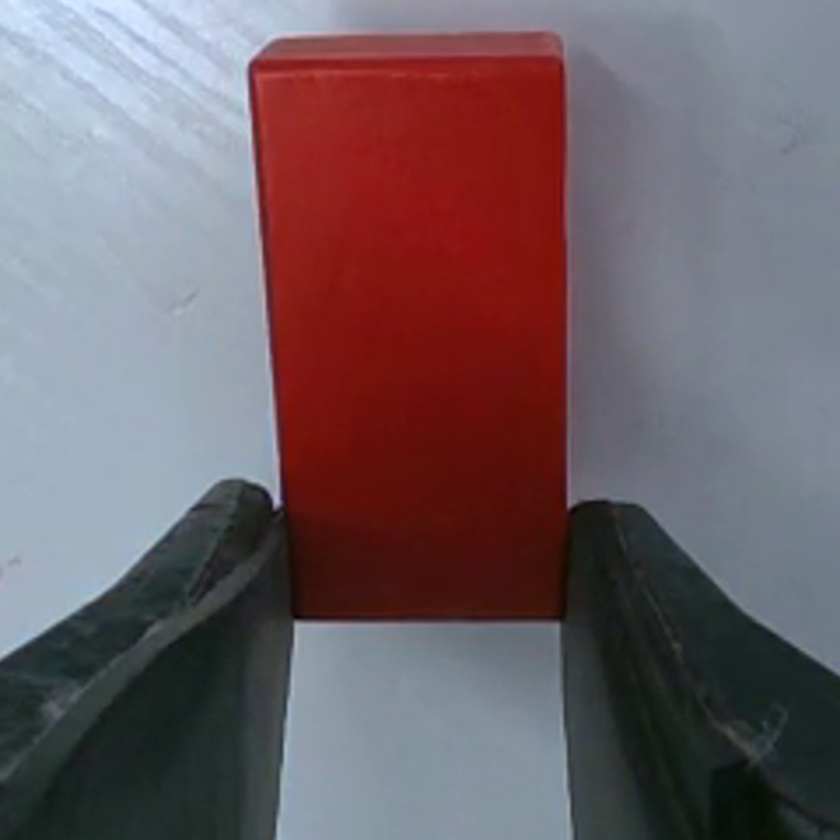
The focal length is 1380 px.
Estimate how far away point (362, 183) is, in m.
0.13
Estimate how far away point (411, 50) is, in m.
0.13
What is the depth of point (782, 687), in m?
0.09
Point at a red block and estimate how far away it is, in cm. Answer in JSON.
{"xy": [411, 152], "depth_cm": 12.6}
